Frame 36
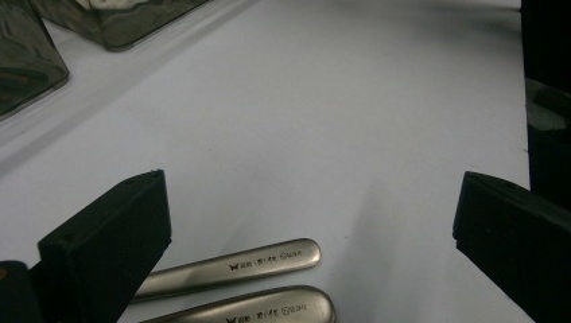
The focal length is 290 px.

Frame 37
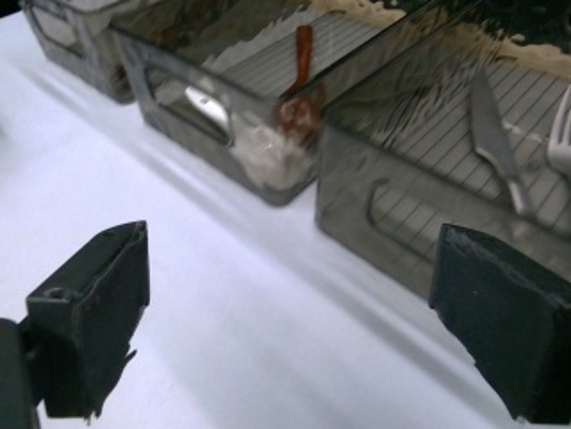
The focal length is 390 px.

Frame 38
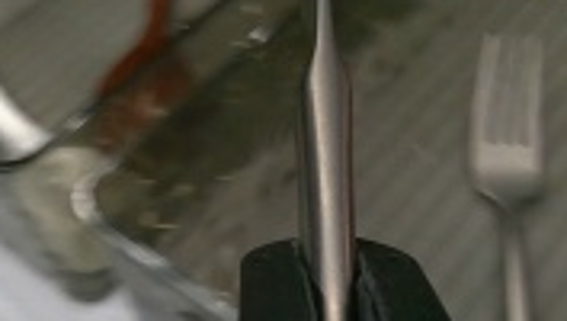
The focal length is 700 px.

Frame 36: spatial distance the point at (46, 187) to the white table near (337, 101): 16.2cm
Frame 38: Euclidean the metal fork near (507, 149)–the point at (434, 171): 2.9cm
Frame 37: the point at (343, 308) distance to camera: 19.7cm
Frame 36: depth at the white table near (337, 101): 19.1cm
